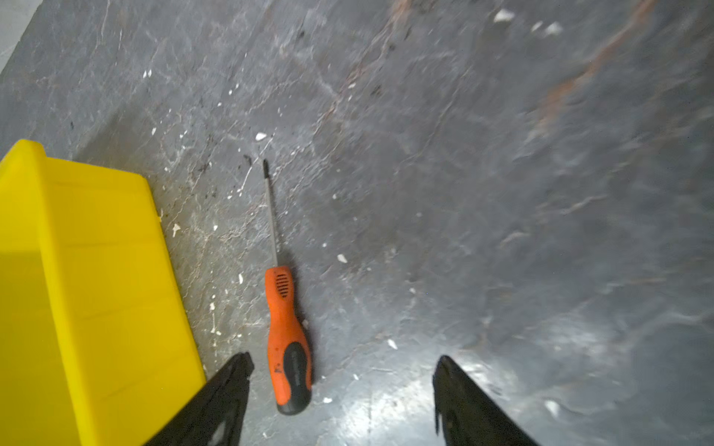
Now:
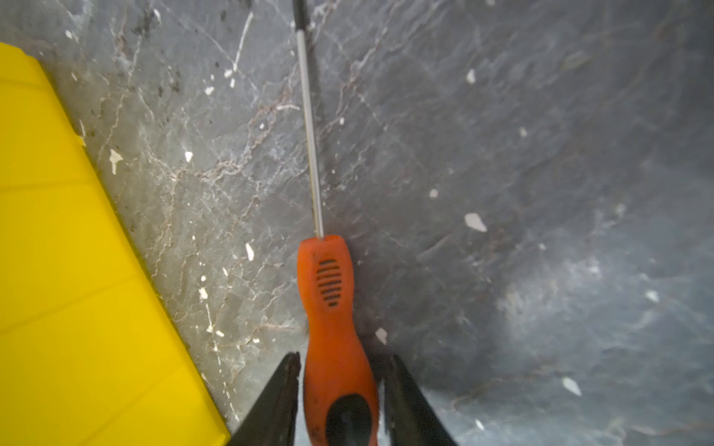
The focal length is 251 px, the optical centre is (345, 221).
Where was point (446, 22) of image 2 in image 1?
[324, 176]
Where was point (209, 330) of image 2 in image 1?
[212, 331]
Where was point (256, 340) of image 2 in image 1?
[239, 335]
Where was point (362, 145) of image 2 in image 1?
[294, 223]
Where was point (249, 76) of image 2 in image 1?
[248, 191]
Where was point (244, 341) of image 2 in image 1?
[232, 336]
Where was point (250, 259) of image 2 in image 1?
[240, 282]
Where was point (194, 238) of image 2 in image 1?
[212, 272]
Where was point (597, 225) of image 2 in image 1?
[386, 258]
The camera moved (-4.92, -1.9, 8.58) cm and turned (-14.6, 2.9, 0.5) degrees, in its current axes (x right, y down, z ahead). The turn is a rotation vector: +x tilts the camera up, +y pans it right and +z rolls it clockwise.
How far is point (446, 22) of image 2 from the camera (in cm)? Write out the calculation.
Match in image 1: (324, 176)
Lens distortion: small, but non-square pixels can throw off triangulation
Depth by eye ≈ 6.6 cm
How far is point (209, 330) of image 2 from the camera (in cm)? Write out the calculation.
Match in image 1: (212, 331)
Lens distortion: small
Corrected for the turn = (212, 331) rotated by (14.6, -2.9, -0.5) degrees = (207, 264)
Disparity in y = 264 - 330 = -66 px
Pixels from centre = 264 - 221 = 43 px
Depth = (focal length · move down - pixels from centre · move ahead) / disparity = (251 · (-1.9) - 43 · 8.58) / (-66) = (-476.9 - 368.94) / (-66) = -845.84 / (-66) = 12.8 cm
